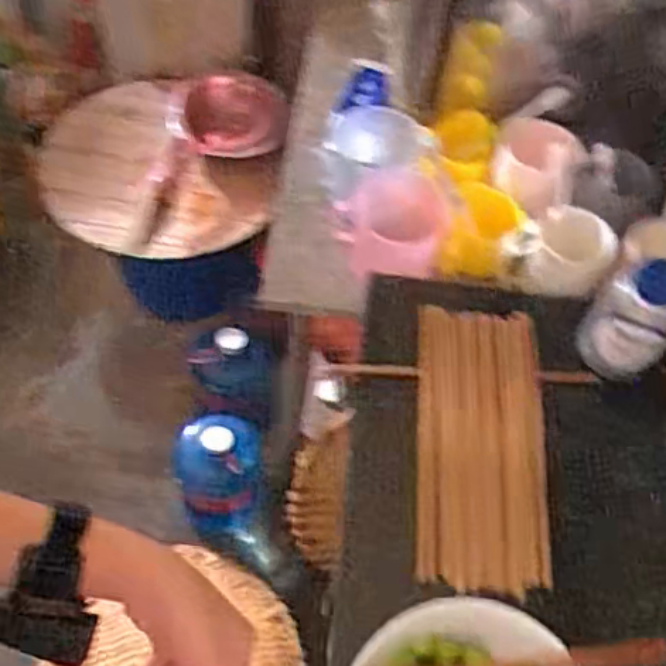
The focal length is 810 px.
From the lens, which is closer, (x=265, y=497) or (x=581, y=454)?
(x=581, y=454)

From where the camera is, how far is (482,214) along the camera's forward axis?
83.6 cm

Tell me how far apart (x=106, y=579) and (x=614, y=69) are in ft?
3.071

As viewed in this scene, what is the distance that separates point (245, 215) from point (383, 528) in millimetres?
567

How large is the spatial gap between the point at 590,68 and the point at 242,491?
2.716 ft

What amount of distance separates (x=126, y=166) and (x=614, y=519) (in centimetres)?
102.2

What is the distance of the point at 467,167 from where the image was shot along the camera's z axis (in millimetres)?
877

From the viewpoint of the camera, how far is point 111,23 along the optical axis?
1554mm

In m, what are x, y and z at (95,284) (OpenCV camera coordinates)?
(-0.487, -0.099, 1.671)

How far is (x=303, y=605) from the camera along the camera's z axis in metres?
1.371

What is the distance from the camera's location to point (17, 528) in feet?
1.564

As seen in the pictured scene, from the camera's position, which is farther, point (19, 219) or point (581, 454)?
point (19, 219)

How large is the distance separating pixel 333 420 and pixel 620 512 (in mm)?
570

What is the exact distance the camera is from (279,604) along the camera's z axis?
125.2 centimetres

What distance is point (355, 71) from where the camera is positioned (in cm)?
104.1

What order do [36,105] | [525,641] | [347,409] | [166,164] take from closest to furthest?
[525,641], [347,409], [166,164], [36,105]

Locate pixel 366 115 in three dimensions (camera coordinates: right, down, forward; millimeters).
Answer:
(39, -252, 930)

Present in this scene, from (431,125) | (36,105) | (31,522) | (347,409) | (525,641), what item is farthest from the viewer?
(36,105)

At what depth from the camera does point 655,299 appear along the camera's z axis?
0.696 meters

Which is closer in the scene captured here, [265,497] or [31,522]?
[31,522]

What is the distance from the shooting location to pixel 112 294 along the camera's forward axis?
5.486 feet

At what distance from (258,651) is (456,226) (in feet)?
2.378

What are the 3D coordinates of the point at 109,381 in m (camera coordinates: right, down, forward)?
(-0.468, 0.101, 1.709)
